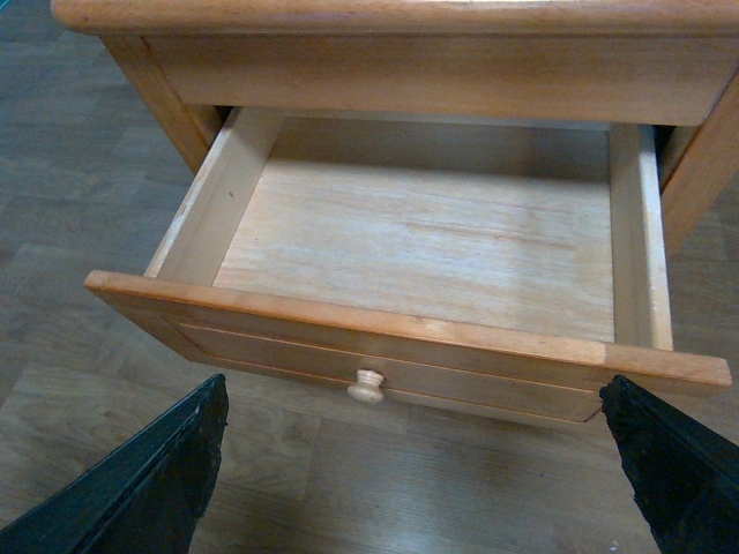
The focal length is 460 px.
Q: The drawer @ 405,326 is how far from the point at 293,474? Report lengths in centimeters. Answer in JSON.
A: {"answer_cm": 44.0}
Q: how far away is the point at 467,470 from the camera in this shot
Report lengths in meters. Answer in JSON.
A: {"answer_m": 0.573}
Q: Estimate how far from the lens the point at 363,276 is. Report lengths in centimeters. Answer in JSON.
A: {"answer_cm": 39.3}
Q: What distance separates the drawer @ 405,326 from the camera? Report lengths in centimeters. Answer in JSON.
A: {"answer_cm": 24.4}
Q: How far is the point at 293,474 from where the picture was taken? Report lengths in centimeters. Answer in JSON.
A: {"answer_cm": 60.1}
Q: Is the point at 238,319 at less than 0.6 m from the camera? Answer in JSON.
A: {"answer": true}
